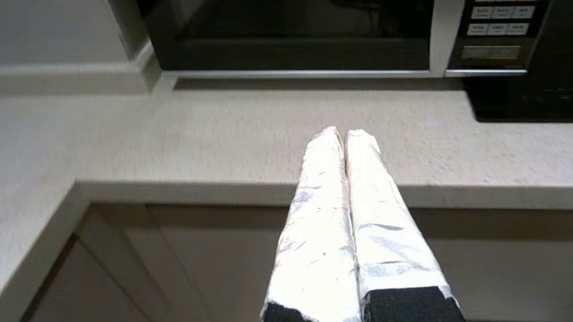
> Which sits in front relative to the camera, the microwave at (310, 6) or the spot at pixel (39, 13)?
the microwave at (310, 6)
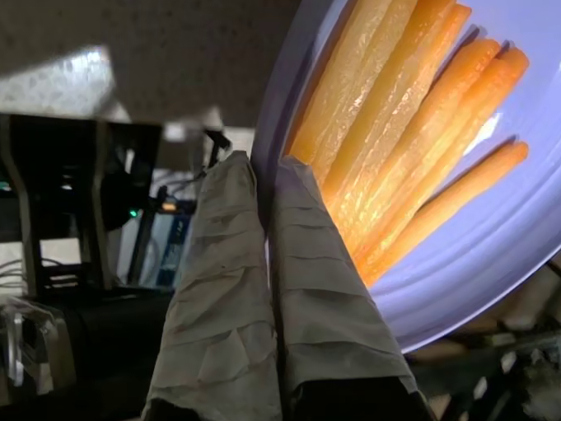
> Which sits in front relative to the camera, the fries at (405, 108) or the spot at pixel (532, 245)?
the fries at (405, 108)
